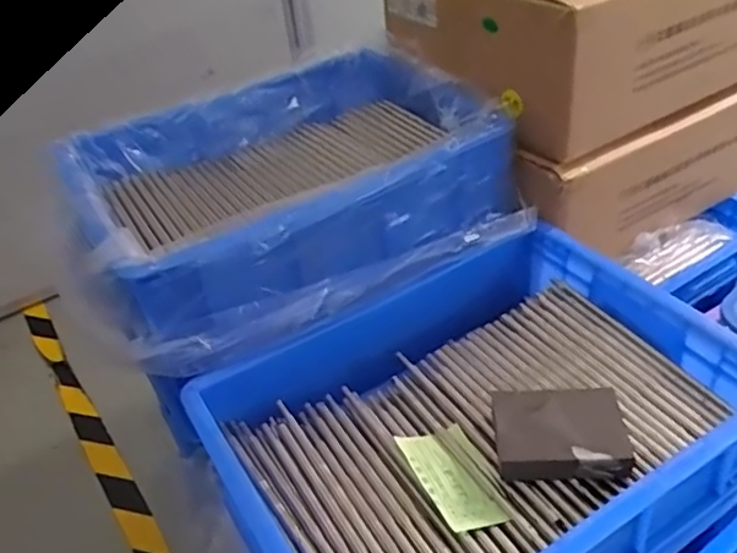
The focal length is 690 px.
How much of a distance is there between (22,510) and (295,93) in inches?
32.73

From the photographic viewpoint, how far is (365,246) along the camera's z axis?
2.045ft

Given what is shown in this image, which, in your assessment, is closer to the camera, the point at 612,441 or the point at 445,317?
the point at 612,441

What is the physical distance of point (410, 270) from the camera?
65.9 cm

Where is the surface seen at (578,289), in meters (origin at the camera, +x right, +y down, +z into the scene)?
(0.212, 0.013, 0.700)

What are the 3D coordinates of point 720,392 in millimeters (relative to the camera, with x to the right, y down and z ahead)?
(302, 99, 595)

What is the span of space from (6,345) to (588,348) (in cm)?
101.7

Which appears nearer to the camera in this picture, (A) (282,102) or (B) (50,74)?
(B) (50,74)

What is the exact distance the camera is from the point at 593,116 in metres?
0.67

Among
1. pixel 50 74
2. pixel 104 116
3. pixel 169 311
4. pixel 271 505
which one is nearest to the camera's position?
pixel 271 505

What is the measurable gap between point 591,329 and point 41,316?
1.09m

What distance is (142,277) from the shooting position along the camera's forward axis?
0.54 metres

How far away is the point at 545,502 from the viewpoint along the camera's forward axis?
0.52 metres

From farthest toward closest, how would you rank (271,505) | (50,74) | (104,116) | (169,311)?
1. (104,116)
2. (50,74)
3. (169,311)
4. (271,505)

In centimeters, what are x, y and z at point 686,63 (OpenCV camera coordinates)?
(32.5, -21.8, 70.8)

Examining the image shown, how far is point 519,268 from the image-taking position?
702 millimetres

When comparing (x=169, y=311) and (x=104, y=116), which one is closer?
(x=169, y=311)

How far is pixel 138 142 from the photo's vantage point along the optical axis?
73.5 centimetres

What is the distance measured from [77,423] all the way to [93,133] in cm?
57.9

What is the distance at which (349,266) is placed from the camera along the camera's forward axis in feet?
2.06

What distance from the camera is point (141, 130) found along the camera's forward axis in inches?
29.11

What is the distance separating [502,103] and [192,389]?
401 mm

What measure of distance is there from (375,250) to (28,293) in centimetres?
91.7
